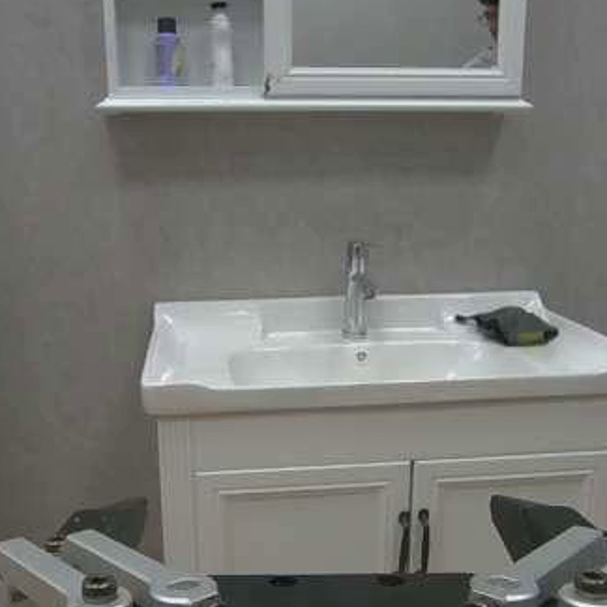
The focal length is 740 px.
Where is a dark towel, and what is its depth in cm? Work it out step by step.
Location: (508, 325)
Edge pixels: (473, 326), (555, 326)
Apparent size = 555 - 473 = 82 px
Actual size: about 15.8 cm
Distance = focal length * actual size / apparent size = 740 * 15.8 / 82 = 142.6 cm
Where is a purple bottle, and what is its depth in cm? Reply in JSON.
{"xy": [167, 51], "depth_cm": 131.6}
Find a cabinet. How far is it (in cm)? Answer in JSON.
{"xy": [192, 100], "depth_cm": 129.7}
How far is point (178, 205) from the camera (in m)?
1.45
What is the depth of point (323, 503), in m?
1.13
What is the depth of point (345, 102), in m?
1.33
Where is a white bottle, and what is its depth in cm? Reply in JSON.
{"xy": [220, 47], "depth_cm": 132.4}
